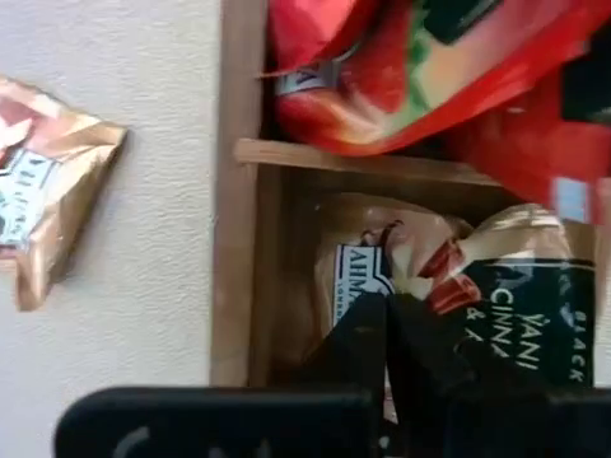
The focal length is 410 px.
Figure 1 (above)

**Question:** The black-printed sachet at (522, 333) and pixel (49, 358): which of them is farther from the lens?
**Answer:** pixel (49, 358)

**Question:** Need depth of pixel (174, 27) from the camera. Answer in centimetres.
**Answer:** approximately 12 cm

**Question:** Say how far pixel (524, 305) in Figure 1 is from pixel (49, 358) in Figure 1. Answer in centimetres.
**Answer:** approximately 15 cm

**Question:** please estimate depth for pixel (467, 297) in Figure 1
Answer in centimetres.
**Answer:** approximately 11 cm

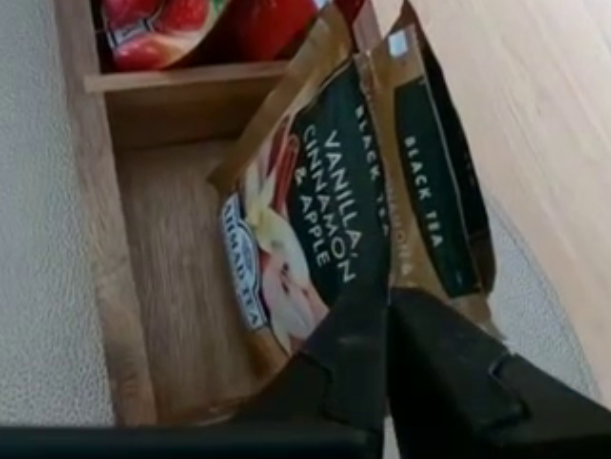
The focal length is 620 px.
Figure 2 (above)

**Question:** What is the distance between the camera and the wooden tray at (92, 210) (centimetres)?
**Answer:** approximately 13 cm

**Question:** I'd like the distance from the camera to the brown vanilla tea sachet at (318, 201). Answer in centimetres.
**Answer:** approximately 12 cm

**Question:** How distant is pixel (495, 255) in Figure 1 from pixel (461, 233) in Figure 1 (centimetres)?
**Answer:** approximately 1 cm

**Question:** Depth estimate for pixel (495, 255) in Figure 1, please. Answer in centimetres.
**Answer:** approximately 11 cm

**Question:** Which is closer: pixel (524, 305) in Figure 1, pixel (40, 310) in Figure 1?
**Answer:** pixel (524, 305) in Figure 1

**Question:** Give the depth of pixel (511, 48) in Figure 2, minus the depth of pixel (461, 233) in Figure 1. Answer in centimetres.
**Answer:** 11 cm

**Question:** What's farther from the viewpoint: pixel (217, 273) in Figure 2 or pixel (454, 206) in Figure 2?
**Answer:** pixel (217, 273) in Figure 2

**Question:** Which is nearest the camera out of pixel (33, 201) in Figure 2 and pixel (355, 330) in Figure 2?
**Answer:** pixel (355, 330) in Figure 2

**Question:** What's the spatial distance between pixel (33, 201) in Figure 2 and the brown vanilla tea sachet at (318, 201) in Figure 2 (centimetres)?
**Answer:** approximately 10 cm

